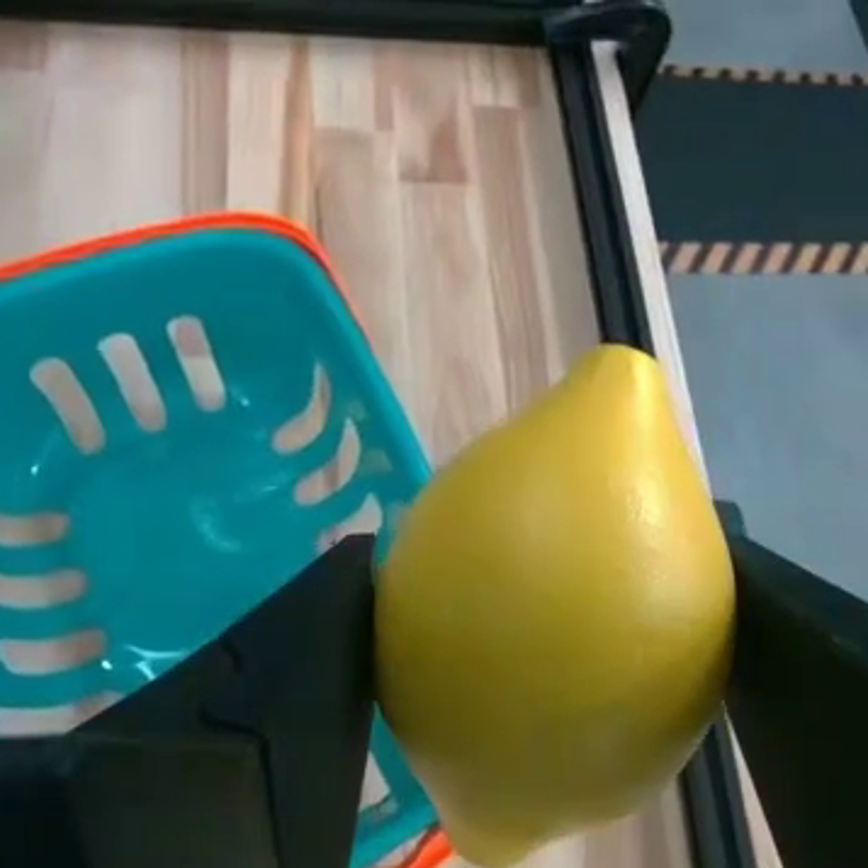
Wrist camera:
The estimated width of the yellow toy lemon is 0.043 m.
Looking at the black rail and the yellow toy lemon, what sits nearer the lens is the yellow toy lemon.
